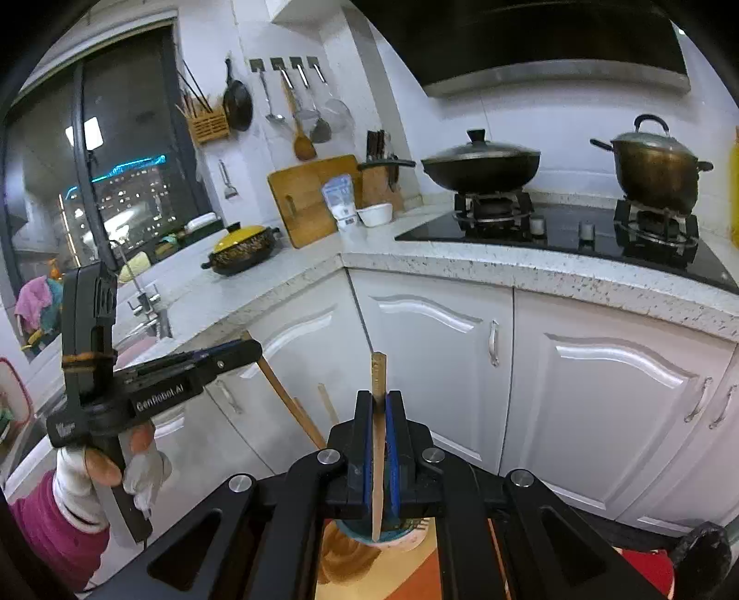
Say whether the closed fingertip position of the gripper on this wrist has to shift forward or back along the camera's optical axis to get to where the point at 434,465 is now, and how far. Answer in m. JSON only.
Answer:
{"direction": "back", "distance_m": 0.054}

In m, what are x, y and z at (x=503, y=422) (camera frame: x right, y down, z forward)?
(0.327, 0.236, 0.631)

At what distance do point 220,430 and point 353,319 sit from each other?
18.82 inches

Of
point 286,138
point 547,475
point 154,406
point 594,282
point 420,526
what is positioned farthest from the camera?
point 286,138

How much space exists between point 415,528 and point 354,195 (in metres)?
1.00

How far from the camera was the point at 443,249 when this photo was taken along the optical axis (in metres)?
0.53

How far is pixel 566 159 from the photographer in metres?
0.62

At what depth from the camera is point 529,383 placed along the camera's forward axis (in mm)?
516

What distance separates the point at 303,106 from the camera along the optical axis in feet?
2.56

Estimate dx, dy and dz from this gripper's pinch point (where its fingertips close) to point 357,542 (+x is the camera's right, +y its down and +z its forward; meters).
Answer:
(-0.023, 0.282, 0.206)

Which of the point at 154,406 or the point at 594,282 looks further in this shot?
the point at 594,282

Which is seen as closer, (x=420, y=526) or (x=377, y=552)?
(x=420, y=526)

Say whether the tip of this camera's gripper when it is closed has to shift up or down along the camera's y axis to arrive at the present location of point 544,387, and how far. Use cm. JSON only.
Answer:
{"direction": "down", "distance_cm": 8.3}

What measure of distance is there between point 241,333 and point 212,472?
0.39 metres

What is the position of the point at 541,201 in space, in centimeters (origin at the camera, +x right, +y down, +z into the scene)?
(54.6, -40.7, 73.5)

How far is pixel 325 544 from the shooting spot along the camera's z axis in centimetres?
33.9

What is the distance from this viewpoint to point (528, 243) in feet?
1.43

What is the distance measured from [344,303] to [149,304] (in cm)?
67.1

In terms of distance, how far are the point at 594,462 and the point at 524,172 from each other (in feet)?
2.30

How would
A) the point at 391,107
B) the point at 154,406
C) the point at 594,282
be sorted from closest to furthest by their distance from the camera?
the point at 154,406 → the point at 594,282 → the point at 391,107

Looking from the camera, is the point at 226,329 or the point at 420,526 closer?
the point at 420,526

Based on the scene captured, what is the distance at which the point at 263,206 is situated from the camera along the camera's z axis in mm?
1023

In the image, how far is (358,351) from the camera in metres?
0.86

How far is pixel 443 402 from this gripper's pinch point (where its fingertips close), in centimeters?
69.6

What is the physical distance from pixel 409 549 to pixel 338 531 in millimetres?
120

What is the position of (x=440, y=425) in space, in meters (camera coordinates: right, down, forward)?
(0.217, 0.311, 0.855)

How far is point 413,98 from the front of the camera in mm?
834
